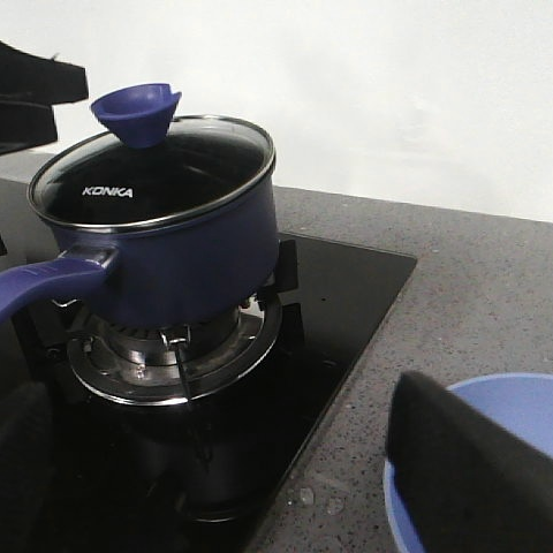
Is there more horizontal room between the light blue bowl at (540, 408) and the left edge of the photo than between it and the right edge?
yes
Should a person facing the camera turn left to look at the purple-blue lid knob?
no
When laying out callouts, which side of the purple-blue lid knob, right or left, is farther from the gripper?
left
